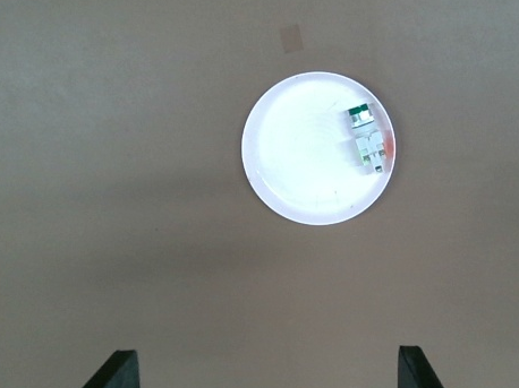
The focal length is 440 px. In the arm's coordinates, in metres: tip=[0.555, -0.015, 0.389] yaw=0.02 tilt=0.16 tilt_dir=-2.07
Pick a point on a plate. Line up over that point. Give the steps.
Plate: pixel (301, 161)
Spot straight below the gripper: (316, 170)
Error right in the image: about -0.018 m
Error up in the image: about 0.011 m
Image right, in the arm's axes = (cos(yaw), sin(yaw)) = (cos(0.02), sin(0.02)) = (1.000, 0.020)
Image up, in the arm's axes = (-sin(yaw), cos(yaw)) = (-0.020, 1.000)
Move = error right * image right + error up * image up = -0.018 * (1.000, 0.020) + 0.011 * (-0.020, 1.000) = (-0.018, 0.011) m
New position = tip + move = (0.555, -0.015) + (-0.018, 0.011) = (0.537, -0.004) m
Length of the move = sqrt((-0.018)^2 + 0.011^2) = 0.021 m
Lined up to begin with (within 0.02 m)? 0.021 >= 0.02, so no
